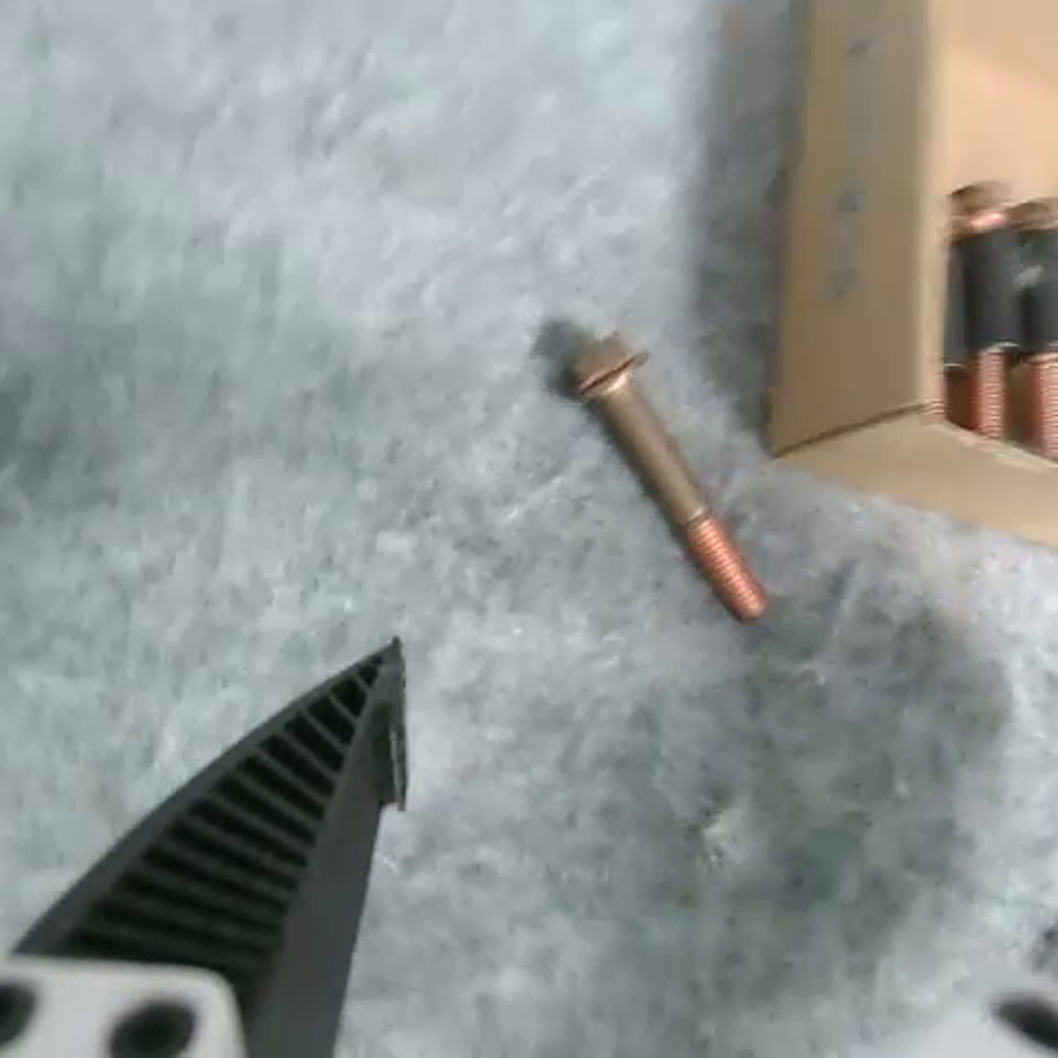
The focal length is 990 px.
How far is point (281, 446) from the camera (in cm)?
20.8
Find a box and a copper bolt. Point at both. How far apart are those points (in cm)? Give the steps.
Box: at (931, 98), depth: about 22.8 cm
Copper bolt: at (607, 364), depth: about 22.5 cm
Offset in the image plane: about 9.6 cm
Depth offset = 22.8 - 22.5 = 0.3 cm
Straight-line distance = sqrt(offset in the image plane^2 + depth offset^2) = sqrt(9.6^2 + 0.3^2) = 9.6 cm
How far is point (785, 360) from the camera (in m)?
0.255
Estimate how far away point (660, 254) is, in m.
0.253
